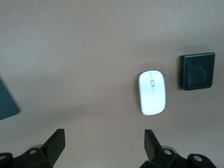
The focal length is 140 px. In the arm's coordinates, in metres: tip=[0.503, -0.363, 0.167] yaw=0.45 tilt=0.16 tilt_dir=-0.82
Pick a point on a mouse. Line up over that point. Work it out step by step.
Mouse: at (152, 92)
Spot straight below the gripper: (105, 94)
Offset right in the image ~ 0.109 m
Offset up in the image ~ 0.009 m
Image right, in the arm's axes = (cos(yaw), sin(yaw)) = (cos(0.45), sin(0.45)) = (0.900, 0.435)
Image up, in the arm's axes = (-sin(yaw), cos(yaw)) = (-0.435, 0.900)
Move = offset right * image right + offset up * image up = 0.109 * (0.900, 0.435) + 0.009 * (-0.435, 0.900) = (0.094, 0.056) m
New position = tip + move = (0.503, -0.363) + (0.094, 0.056) = (0.597, -0.307) m
Distance to move = sqrt(0.094**2 + 0.056**2) = 0.109 m
Already lined up (within 0.02 m)? 0.109 >= 0.02, so no
